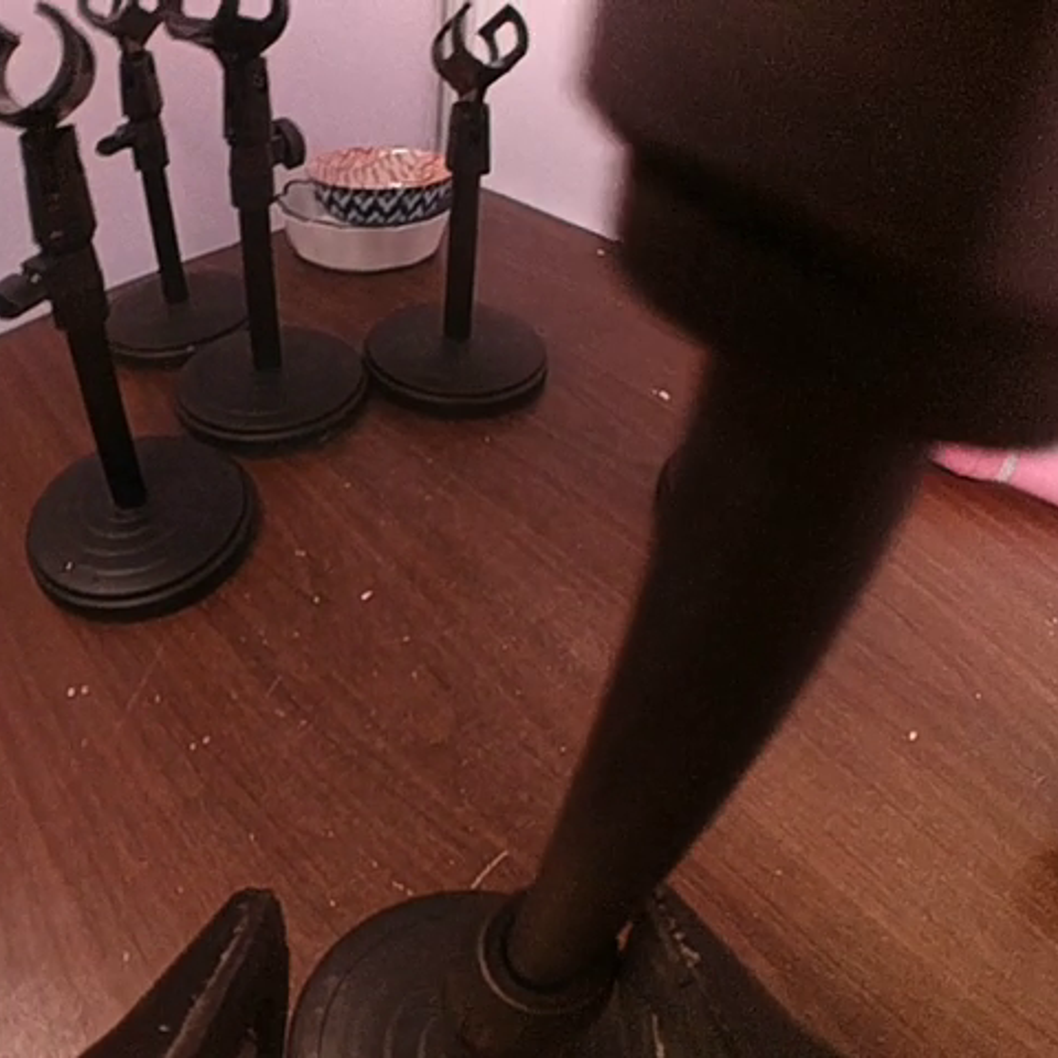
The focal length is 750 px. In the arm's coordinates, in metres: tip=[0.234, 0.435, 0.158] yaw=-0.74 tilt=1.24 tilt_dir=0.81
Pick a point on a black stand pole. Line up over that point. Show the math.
Black stand pole: at (144, 527)
Where the gripper would land: (435, 1045)
Gap right in the picture: about -0.128 m
Gap up in the picture: about 0.201 m
Picture right, in the arm's axes = (cos(yaw), sin(yaw)) = (cos(-0.74), sin(-0.74)) = (0.738, -0.674)
Picture up, in the arm's axes = (-sin(yaw), cos(yaw)) = (0.674, 0.738)
Move = gap right * picture right + gap up * picture up = -0.128 * (0.738, -0.674) + 0.201 * (0.674, 0.738) = (0.041, 0.235) m
Target = tip + move = (0.234, 0.435) + (0.041, 0.235) = (0.275, 0.670) m
Length of the move = sqrt(0.041^2 + 0.235^2) = 0.239 m
Lined up already (within 0.02 m)? 0.239 >= 0.02, so no
